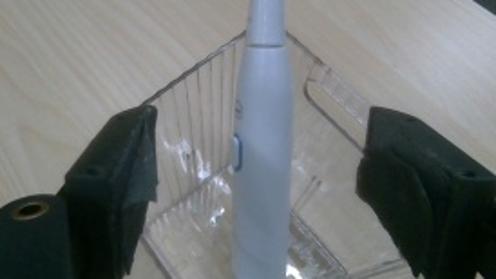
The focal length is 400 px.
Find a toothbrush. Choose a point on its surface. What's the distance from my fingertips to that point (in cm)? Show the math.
Where the fingertips would meet: at (254, 129), depth ≈ 11.2 cm
Toothbrush: at (263, 138), depth ≈ 15.1 cm
Ahead = object depth - fingertip depth = 15.1 - 11.2 = 3.9 cm
Right of the fingertips ≈ 0.6 cm
Down from the fingertips ≈ 0.6 cm
Distance = √(ahead² + right² + down²) = √(3.9² + 0.6² + 0.6²) = 4.0 cm
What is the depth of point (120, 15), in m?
0.309
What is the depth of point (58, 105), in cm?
26.4
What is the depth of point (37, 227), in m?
0.061
